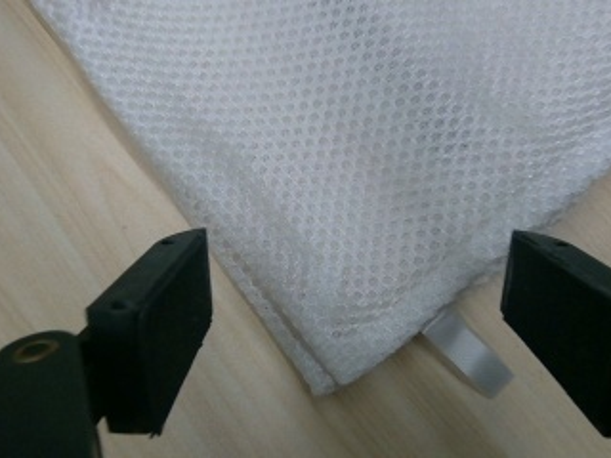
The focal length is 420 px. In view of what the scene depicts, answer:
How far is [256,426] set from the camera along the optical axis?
5.00 inches

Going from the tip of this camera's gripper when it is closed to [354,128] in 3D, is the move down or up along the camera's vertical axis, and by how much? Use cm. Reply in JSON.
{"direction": "up", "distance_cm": 3.8}

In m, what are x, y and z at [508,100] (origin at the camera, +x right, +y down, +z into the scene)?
(0.063, -0.040, 0.126)

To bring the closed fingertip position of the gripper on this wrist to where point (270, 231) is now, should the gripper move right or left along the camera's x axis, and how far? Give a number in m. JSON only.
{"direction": "left", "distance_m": 0.024}

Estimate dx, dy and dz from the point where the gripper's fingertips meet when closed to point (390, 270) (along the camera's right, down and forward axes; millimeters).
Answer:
(13, 6, 15)

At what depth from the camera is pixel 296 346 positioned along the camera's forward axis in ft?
0.415

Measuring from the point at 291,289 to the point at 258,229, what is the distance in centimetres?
2.1

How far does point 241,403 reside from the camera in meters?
0.128

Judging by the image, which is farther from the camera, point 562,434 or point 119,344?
point 562,434

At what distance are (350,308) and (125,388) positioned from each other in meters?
0.074

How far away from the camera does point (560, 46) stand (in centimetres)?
12.5

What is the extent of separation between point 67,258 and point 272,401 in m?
0.081

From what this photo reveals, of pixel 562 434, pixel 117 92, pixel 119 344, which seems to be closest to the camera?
pixel 119 344

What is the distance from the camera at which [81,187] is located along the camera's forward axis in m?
0.139

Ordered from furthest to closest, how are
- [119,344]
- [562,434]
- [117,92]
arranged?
[117,92] → [562,434] → [119,344]

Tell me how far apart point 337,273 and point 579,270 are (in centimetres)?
6.8

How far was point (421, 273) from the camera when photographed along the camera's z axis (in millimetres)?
125

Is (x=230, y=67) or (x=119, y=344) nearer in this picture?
(x=119, y=344)

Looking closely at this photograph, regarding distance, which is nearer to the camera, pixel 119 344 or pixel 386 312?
pixel 119 344

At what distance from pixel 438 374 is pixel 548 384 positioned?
33 millimetres

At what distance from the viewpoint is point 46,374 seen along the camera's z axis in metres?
0.057

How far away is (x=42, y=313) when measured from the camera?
137 mm

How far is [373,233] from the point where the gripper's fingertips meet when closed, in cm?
1.9

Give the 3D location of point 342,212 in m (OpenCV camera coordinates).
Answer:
(0.012, -0.005, 0.129)

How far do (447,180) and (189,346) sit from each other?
3.46 inches

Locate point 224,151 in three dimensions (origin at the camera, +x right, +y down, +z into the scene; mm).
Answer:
(-26, -25, 134)

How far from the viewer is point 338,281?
0.419ft
